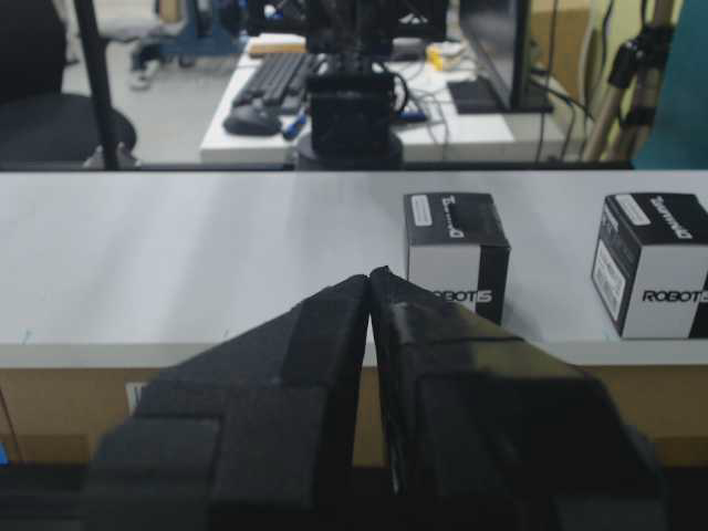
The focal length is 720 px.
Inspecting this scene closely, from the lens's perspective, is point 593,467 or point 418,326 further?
point 418,326

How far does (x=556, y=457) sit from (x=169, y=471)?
0.042m

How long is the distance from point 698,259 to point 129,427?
306 mm

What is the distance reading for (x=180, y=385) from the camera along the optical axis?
0.286 ft

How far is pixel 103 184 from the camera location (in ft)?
1.737

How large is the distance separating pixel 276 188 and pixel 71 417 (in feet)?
0.694

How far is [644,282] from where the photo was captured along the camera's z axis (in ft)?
1.095

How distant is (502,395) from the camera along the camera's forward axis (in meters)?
0.087

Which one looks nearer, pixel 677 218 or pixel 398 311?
pixel 398 311

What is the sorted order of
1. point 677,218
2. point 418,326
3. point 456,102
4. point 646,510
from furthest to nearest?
1. point 456,102
2. point 677,218
3. point 418,326
4. point 646,510

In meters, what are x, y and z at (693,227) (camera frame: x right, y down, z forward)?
(0.159, -0.022, 0.332)

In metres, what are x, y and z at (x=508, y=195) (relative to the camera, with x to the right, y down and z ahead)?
(0.112, -0.057, 0.507)

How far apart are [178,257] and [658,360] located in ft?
0.899

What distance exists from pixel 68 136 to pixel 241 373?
1433mm

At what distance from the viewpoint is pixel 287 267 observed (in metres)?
0.424

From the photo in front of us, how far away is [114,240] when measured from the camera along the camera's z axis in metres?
0.453

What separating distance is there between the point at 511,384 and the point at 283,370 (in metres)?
0.029

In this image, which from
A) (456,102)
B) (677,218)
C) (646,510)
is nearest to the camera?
(646,510)

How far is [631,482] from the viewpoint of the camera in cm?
7.8

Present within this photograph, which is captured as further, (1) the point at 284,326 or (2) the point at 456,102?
(2) the point at 456,102

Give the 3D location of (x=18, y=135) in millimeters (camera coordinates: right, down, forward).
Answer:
(-644, -273, 1395)

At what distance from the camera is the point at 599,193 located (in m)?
0.506

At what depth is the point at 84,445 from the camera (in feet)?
1.379
